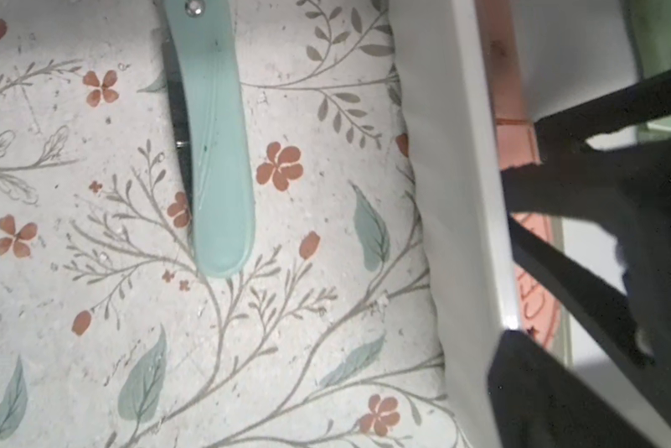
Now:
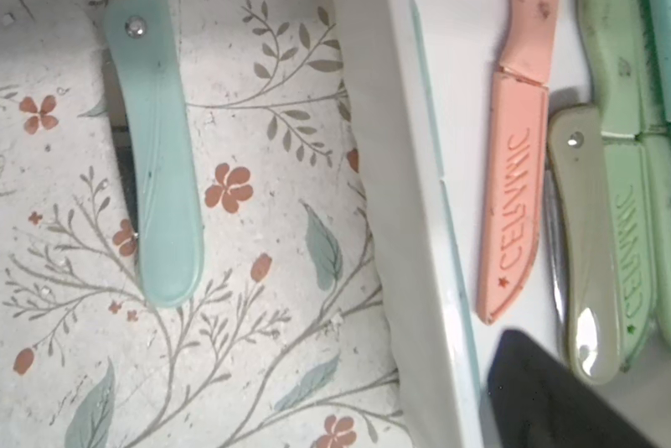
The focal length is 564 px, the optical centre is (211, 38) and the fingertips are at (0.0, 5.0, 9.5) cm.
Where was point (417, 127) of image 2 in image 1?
[474, 110]
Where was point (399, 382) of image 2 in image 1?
[444, 366]
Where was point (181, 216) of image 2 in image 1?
[233, 192]
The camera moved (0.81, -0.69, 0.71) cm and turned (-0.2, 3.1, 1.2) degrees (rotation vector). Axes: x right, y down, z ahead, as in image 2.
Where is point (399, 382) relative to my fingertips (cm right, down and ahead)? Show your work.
Match in image 1: (444, 366)
Lens distortion: small
With the camera's turn undone = (444, 366) rotated by (0.2, -3.1, -1.2) degrees = (415, 352)
Disparity in y = 352 − 382 = -30 px
Pixels from centre = 352 − 38 = 314 px
Depth = (focal length × move down − pixels from centre × move ahead) / disparity = (564 × (-0.69) − 314 × 0.71) / (-30) = (-389.16 − 222.94) / (-30) = -612.1 / (-30) = 20.4 cm
Right of the camera ≈ 6.8 cm
Down from the camera ≈ 11.7 cm
Offset = (right, down, depth) − fingertips = (6.8, 11.7, 20.4) − (0.0, 5.0, 9.5) = (6.8, 6.7, 10.9) cm
Is that point where the fingertips would close? no
